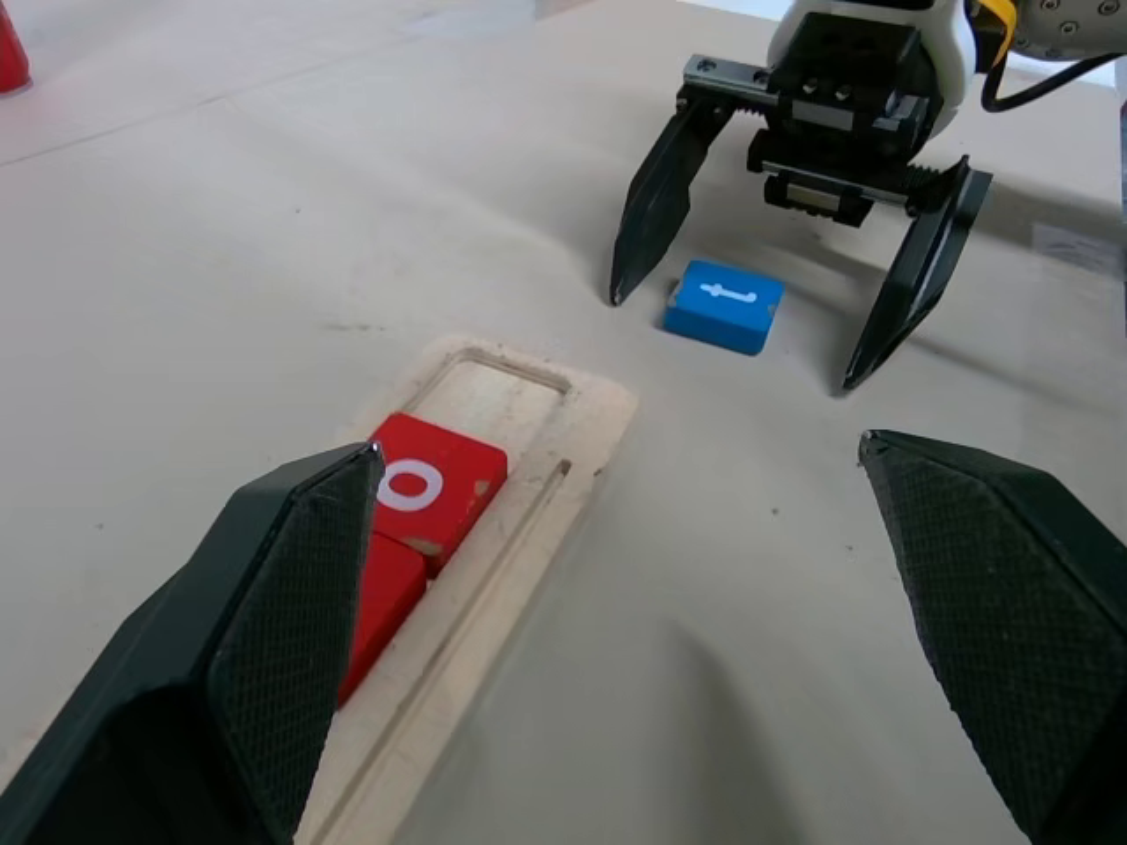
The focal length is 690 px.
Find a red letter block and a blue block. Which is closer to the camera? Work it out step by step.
Red letter block: pixel (444, 476), depth ≈ 15.6 cm
Blue block: pixel (722, 307), depth ≈ 21.2 cm
Comparison: 15.6 < 21.2
Closer: red letter block
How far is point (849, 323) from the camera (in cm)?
22.8
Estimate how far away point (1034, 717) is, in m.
0.07
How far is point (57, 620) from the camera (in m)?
0.13
